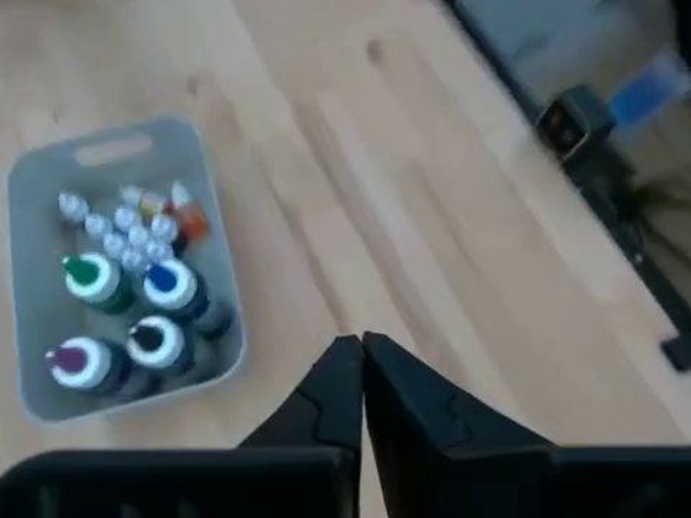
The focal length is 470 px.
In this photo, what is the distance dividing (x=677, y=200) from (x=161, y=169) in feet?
2.208

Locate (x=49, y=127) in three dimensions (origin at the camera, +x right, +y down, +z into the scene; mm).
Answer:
(-271, -121, 408)

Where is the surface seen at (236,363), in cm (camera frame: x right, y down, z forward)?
(-7.2, 6.9, 30.3)

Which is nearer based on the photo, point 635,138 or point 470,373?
point 470,373

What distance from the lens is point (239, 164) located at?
15.80 inches

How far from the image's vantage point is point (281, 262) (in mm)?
373

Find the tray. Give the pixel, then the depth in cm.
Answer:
[39, 396], 26.8 cm

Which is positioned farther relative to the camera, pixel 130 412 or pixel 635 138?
pixel 635 138

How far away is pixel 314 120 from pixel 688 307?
33.2 cm

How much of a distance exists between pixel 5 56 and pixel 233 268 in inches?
12.85

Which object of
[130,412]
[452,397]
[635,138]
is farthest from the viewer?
[635,138]

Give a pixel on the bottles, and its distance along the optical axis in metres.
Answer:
(124, 281), 0.290 metres

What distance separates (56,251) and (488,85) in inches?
15.46

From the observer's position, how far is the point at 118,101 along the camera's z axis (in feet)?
1.375

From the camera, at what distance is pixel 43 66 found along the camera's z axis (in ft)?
1.406

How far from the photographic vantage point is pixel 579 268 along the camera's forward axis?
373 millimetres

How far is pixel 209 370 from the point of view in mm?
312

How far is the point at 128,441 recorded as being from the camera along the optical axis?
1.069 ft

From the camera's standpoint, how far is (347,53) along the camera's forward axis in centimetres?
44.2
